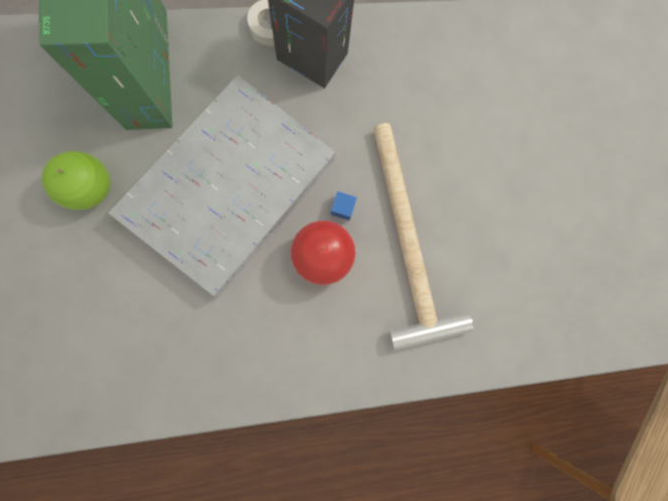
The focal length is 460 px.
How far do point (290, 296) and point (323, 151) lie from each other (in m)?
0.20

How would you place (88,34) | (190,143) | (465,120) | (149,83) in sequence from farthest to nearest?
(465,120), (190,143), (149,83), (88,34)

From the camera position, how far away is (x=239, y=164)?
0.61 m

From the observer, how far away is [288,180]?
611mm

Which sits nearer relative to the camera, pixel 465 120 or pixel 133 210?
pixel 133 210

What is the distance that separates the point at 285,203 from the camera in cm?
60.7

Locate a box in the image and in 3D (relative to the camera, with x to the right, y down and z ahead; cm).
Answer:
[113,55], at (-21.6, -19.2, 47.4)

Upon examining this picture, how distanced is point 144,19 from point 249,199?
0.24 meters

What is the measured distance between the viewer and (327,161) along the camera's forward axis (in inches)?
24.33

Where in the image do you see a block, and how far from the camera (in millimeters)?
(343,206), 620 millimeters

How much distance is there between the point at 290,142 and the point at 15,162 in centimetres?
35.9

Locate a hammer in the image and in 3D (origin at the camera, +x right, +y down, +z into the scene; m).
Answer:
(413, 257), at (0.107, 0.010, 0.613)

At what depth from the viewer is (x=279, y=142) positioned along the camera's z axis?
0.62 m

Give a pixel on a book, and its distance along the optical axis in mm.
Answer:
(225, 186), 607 mm

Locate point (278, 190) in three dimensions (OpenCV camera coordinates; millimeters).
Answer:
(-71, -78, 609)

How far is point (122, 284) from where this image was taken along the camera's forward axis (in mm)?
620

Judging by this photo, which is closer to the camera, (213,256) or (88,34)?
(88,34)

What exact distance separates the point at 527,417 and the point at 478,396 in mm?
182

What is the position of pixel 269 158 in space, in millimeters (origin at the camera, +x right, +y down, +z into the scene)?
(-83, -121, 614)

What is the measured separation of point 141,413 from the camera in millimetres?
598

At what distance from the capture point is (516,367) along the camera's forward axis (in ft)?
2.04
